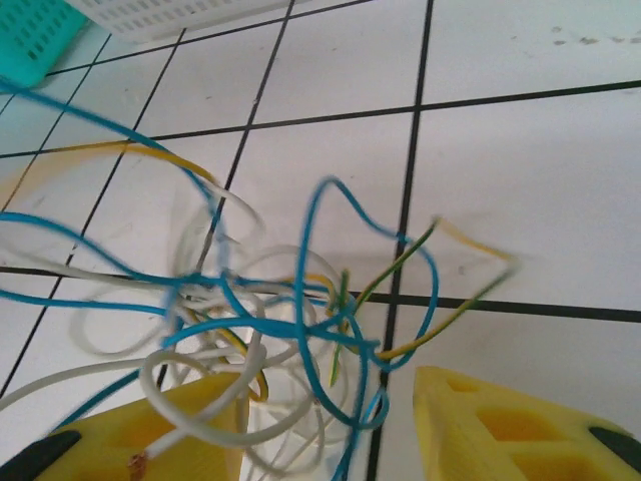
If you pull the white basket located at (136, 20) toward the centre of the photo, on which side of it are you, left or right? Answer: Right.
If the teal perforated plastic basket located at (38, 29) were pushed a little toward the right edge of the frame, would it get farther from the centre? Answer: No.
